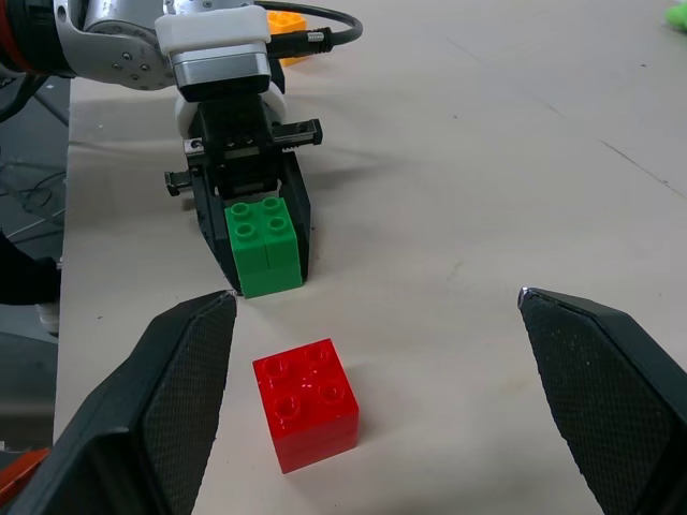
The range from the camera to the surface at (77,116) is 34.6 cm.
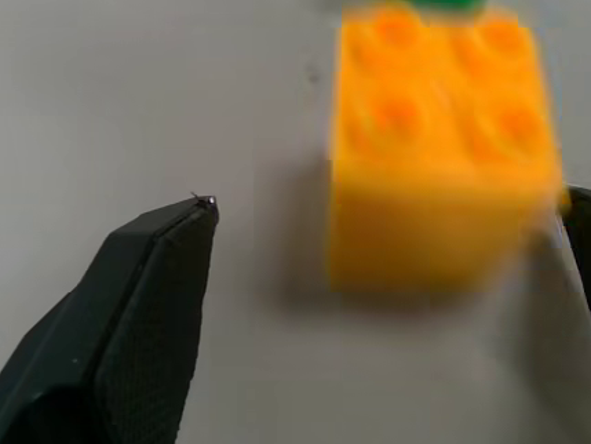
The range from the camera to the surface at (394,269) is 9.4 cm.
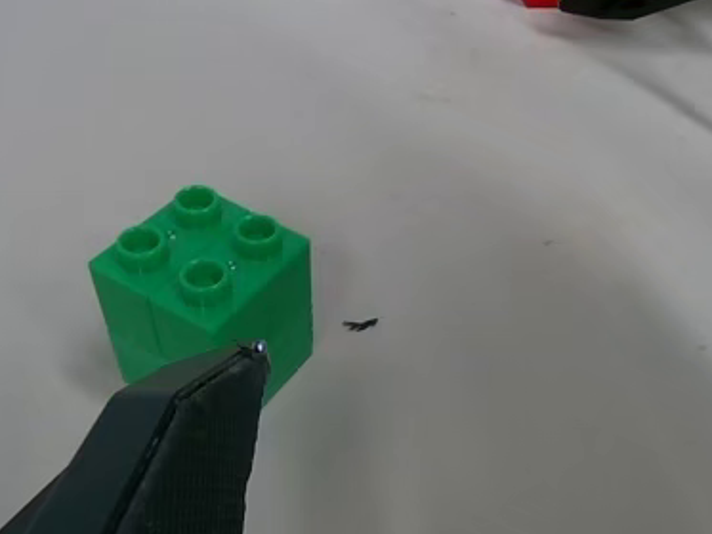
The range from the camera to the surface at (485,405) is 17.8 cm.
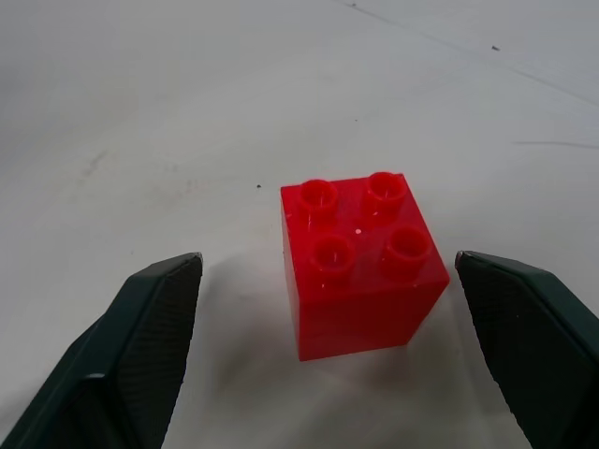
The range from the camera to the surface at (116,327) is 6.1 cm.
